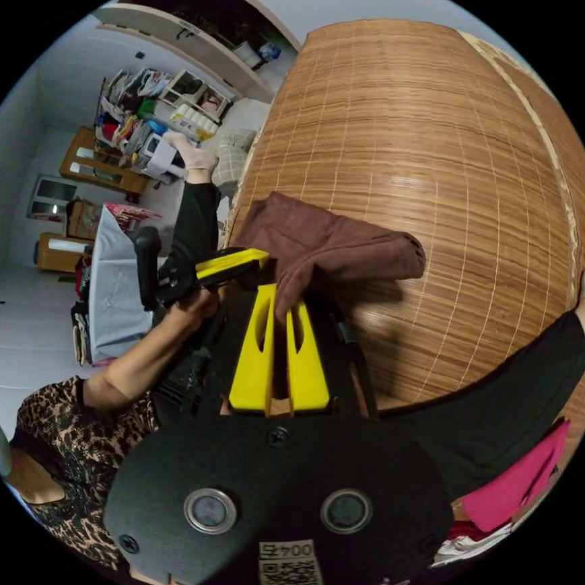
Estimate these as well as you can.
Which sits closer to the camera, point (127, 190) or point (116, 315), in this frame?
Point (116, 315) is in front.

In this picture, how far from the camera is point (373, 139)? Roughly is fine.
That's 30cm.

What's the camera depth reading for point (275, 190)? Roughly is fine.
It's 41cm away.

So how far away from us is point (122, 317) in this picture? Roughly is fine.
It's 85cm away.

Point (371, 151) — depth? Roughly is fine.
Close to 30cm.

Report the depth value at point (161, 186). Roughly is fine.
The depth is 243cm.

